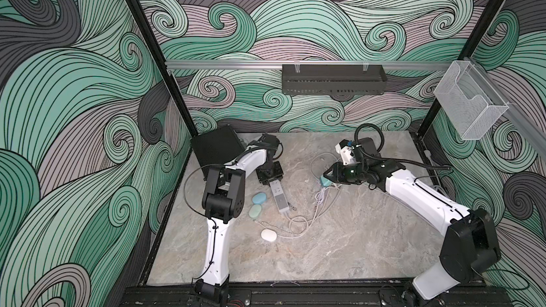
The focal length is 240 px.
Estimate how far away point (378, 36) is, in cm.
90.2
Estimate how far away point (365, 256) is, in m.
0.847
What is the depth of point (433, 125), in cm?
117.2
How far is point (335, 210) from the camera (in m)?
0.960
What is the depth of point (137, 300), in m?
0.763
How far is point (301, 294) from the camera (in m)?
0.774
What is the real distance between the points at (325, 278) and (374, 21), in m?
0.919
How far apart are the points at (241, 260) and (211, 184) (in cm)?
37.4
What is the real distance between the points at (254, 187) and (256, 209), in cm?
11.7
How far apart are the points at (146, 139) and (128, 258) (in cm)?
41.1
